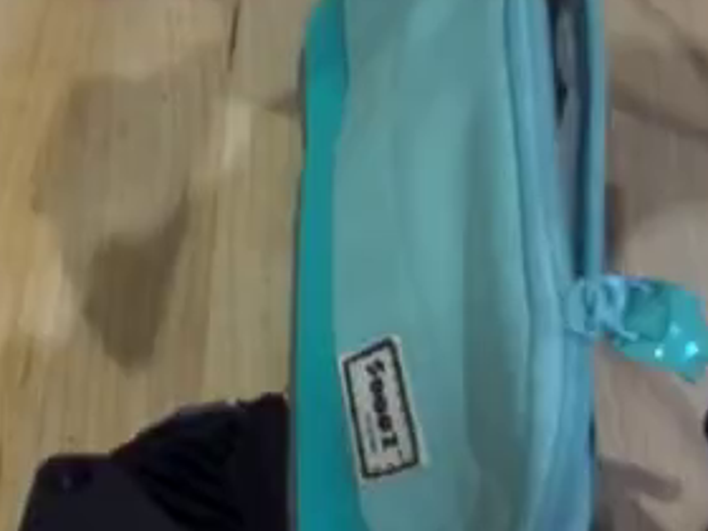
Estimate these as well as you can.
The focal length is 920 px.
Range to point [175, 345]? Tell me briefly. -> About 27.4 cm.
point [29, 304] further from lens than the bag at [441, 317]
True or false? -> True
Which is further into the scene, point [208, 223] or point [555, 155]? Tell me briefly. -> point [208, 223]
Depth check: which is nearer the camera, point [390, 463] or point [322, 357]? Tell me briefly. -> I'd say point [390, 463].
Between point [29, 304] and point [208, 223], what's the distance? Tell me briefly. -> Around 6.2 cm.
